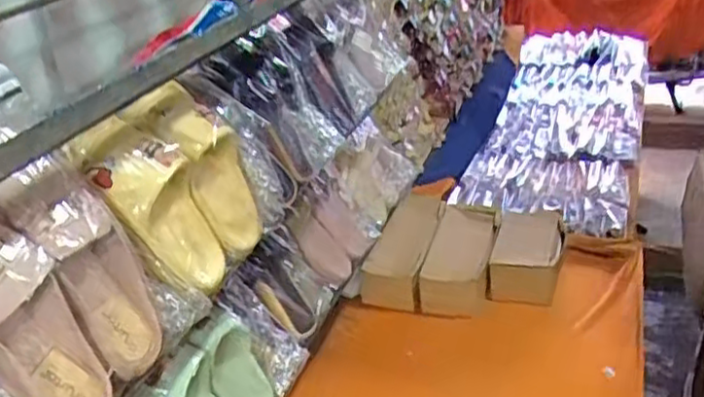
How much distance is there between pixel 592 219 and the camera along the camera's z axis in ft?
4.852

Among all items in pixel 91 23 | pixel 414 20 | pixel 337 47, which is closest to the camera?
pixel 91 23

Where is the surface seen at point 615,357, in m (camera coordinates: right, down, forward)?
(0.519, 0.314, 1.383)

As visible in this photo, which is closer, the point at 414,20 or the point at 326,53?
the point at 326,53

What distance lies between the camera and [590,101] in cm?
207.2

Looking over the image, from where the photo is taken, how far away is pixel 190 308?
714 mm

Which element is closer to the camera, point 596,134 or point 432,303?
point 432,303

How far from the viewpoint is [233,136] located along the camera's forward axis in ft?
2.638

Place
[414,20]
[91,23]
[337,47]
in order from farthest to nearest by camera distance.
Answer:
[414,20] → [337,47] → [91,23]

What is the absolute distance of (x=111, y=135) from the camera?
0.701m

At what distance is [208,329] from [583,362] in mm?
826

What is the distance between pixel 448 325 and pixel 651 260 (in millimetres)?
1391

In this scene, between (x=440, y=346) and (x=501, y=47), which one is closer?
(x=440, y=346)

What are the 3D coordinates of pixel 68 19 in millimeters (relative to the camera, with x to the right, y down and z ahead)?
(-424, -267, 1049)

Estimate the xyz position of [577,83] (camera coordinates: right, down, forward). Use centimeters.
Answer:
(72.9, -37.3, 227.2)

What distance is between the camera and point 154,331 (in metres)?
0.683

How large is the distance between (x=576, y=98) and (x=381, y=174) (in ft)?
3.155

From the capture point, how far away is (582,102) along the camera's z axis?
207.9cm

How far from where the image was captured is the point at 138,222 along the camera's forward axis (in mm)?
698

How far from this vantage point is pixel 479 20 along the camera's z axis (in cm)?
231.2

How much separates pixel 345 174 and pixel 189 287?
0.599 m

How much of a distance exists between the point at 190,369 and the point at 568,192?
1010 millimetres

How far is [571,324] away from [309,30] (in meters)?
0.741
